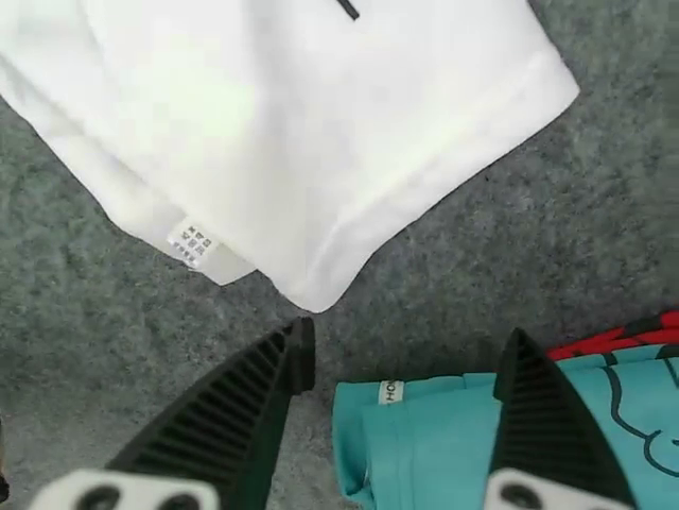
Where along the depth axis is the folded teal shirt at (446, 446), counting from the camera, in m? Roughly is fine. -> ~0.19 meters.
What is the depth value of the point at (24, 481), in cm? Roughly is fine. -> ~25 centimeters.
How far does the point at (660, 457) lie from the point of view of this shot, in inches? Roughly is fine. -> ~7 inches.
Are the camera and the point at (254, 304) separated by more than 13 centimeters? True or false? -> True.
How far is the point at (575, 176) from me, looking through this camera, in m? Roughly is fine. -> ~0.18 meters.
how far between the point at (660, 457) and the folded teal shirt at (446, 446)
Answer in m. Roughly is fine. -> ~0.08 meters.
